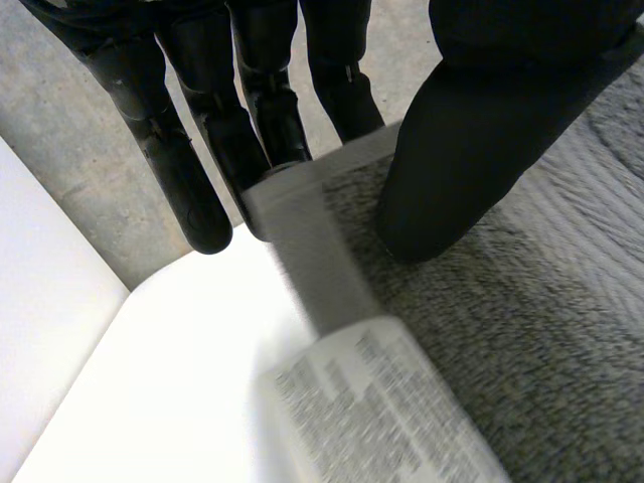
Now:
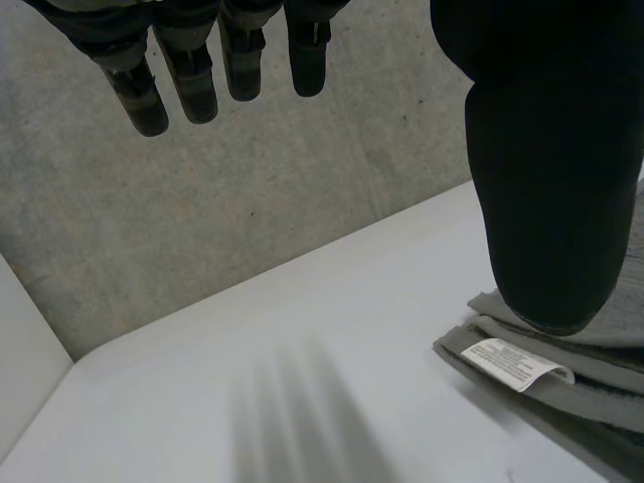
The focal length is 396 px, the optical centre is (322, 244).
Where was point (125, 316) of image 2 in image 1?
[182, 232]
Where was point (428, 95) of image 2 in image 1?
out of view
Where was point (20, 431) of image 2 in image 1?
[74, 373]
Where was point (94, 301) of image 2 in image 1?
[142, 215]
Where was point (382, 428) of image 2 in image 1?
out of view
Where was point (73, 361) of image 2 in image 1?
[129, 290]
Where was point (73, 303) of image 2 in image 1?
[118, 219]
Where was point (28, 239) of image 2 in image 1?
[49, 139]
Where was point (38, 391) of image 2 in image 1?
[91, 325]
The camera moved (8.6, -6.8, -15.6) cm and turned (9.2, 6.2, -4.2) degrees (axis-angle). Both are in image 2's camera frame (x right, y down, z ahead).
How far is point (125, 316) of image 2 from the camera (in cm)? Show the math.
Same point in image 1: (182, 232)
Lens distortion: small
With the camera's turn undone = (182, 232) rotated by (-9.2, -6.2, 4.2) degrees = (130, 284)
Disparity in y = 284 - 316 = -32 px
Pixels from centre = 284 - 244 = 40 px
Depth = (focal length × move down - pixels from centre × move ahead) / disparity = (396 × (-6.8) - 40 × (-15.6)) / (-32) = (-2692.8 - (-624)) / (-32) = -2068.8 / (-32) = 64.7 cm
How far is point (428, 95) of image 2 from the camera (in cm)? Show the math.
Same point in image 1: out of view, so can't triangulate
Depth by eye ≈ 69.1 cm
